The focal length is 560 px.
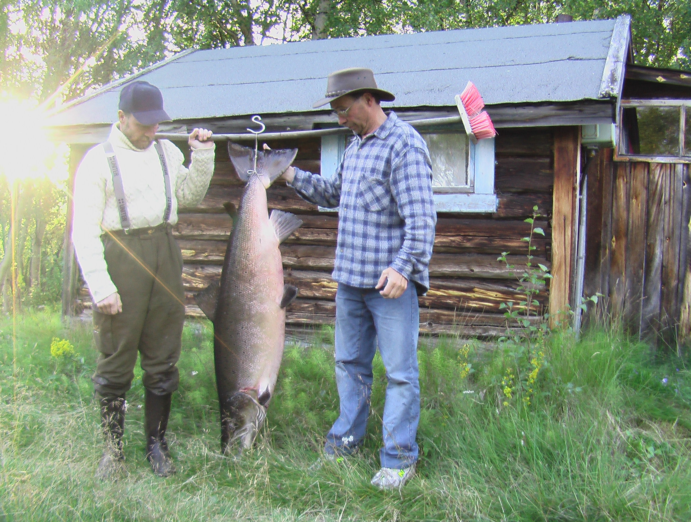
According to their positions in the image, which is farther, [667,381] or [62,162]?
[62,162]

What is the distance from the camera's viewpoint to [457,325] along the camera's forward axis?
18.0ft

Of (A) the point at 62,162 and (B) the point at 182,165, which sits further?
(A) the point at 62,162

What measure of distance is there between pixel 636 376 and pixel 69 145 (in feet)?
20.6

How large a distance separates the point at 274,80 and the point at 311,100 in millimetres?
1025

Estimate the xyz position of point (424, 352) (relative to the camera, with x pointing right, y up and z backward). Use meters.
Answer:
(0.67, -0.78, -4.78)

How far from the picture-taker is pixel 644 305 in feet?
20.5

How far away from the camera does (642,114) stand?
658 centimetres

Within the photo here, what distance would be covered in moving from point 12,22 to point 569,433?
13.9m

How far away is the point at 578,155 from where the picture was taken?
5.09 metres

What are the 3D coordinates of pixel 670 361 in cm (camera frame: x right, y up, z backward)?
(318, -98, -545)

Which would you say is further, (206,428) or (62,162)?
(62,162)

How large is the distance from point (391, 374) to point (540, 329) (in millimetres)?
1862

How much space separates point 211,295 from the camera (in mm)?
3328

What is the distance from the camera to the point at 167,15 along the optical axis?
15.6 m

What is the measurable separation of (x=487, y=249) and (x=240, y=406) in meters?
3.06

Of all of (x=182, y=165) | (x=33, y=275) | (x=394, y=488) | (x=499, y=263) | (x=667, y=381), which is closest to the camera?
(x=394, y=488)

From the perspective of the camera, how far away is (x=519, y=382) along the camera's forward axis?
370 centimetres

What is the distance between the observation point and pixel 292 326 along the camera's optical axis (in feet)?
19.8

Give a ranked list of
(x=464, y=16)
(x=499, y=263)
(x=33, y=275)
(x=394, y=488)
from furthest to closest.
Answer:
(x=464, y=16) > (x=33, y=275) > (x=499, y=263) > (x=394, y=488)

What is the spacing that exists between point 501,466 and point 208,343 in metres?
2.92

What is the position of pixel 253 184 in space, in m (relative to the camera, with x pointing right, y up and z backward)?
(-0.51, 0.43, -3.13)

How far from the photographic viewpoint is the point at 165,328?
10.6 ft
